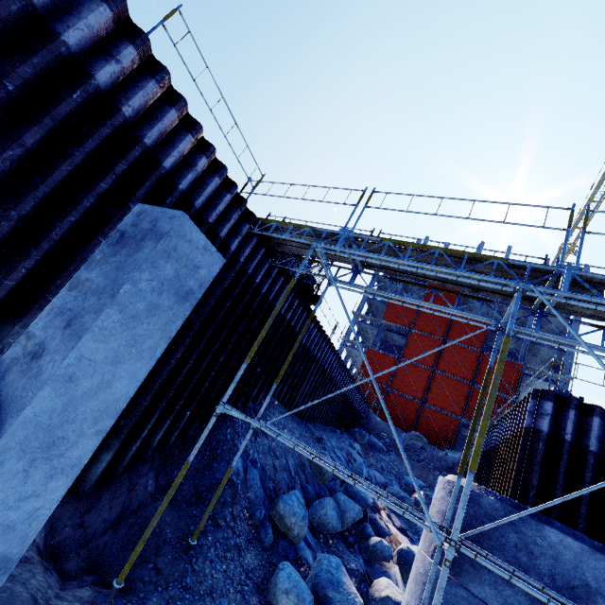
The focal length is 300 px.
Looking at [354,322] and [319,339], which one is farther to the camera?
[354,322]

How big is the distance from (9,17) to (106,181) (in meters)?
2.00

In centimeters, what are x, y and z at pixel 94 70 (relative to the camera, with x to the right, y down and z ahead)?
(-313, -348, 454)

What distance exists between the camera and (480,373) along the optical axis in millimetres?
32875

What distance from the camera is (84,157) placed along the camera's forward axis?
470 centimetres

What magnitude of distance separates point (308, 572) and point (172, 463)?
4.27 m

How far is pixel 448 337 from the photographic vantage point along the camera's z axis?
35875 millimetres

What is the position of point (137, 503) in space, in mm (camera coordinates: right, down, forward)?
(-3581, 4361, 6566)

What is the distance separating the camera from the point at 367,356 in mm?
37875

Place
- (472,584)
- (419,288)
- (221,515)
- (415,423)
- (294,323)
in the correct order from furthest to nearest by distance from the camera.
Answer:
(419,288), (415,423), (294,323), (221,515), (472,584)

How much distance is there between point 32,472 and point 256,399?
9260 millimetres

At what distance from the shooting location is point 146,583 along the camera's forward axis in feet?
17.0

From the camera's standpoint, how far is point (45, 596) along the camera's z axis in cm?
428

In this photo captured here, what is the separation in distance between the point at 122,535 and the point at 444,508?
650cm

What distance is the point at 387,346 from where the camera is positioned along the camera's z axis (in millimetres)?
44031

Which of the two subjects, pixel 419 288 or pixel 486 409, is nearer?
pixel 486 409

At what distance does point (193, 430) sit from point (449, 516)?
21.3ft

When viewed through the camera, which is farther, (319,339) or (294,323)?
(319,339)

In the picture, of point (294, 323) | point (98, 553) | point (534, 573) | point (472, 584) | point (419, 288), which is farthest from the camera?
point (419, 288)

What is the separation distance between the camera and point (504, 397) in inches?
1225

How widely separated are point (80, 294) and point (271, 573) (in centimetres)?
770

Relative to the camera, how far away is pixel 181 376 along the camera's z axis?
24.6 feet

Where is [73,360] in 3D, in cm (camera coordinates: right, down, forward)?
(-144, 36, 190)
